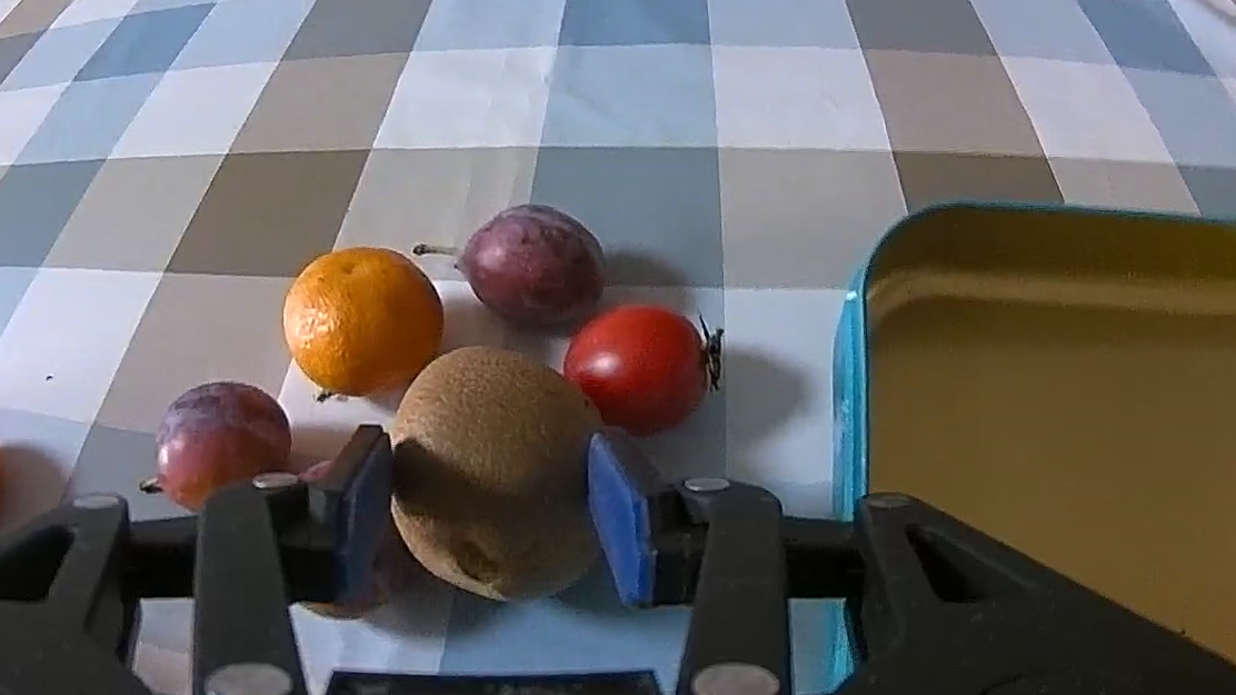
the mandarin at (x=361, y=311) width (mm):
43
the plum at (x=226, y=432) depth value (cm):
19.8
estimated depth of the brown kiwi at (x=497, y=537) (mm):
128
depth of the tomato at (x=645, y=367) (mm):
197
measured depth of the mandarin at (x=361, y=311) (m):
0.213
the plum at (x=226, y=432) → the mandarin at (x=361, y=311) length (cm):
4.7
